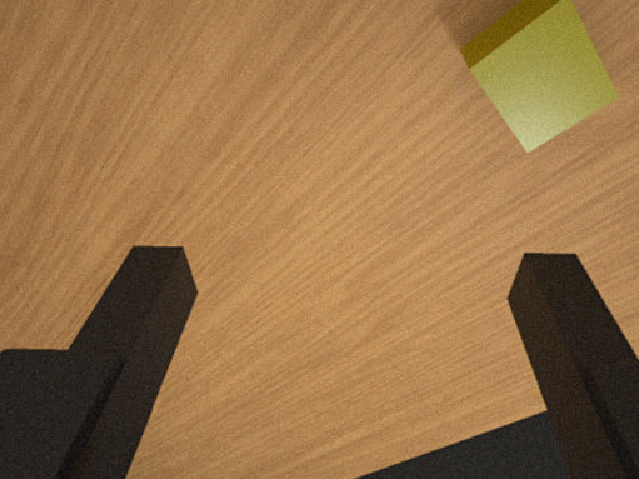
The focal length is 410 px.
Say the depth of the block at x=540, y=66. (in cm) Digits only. 16.3
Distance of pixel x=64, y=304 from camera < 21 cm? No
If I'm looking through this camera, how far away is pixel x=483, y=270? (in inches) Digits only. 11.0
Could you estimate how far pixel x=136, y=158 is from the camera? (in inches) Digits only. 9.5
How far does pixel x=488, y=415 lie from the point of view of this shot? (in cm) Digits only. 41.7
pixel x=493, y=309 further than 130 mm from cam Yes
